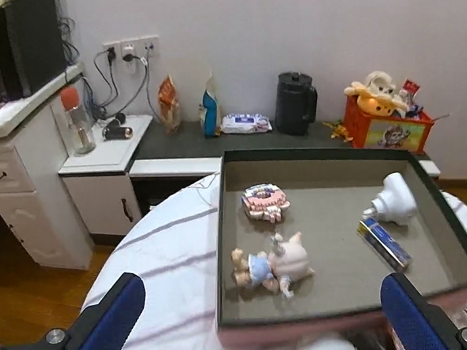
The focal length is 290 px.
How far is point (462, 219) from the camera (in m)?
0.36
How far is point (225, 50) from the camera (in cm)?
102.4
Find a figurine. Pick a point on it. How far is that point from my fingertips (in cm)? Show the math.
Where the fingertips would meet: pixel (259, 267), depth ≈ 13.1 cm
Figurine: pixel (276, 269), depth ≈ 27.3 cm
Ahead = object depth − fingertip depth = 27.3 − 13.1 = 14.2 cm
Right of the fingertips ≈ 1.6 cm
Down from the fingertips ≈ 4.1 cm
Total distance = √(ahead² + right² + down²) = √(14.2² + 1.6² + 4.1²) = 14.9 cm
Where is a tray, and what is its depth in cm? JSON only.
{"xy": [330, 186], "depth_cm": 40.9}
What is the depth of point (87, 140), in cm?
94.1
